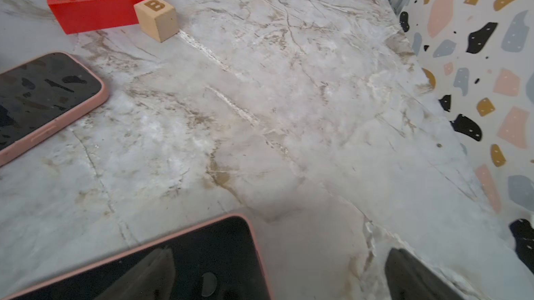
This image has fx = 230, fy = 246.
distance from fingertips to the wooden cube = 25.3 cm
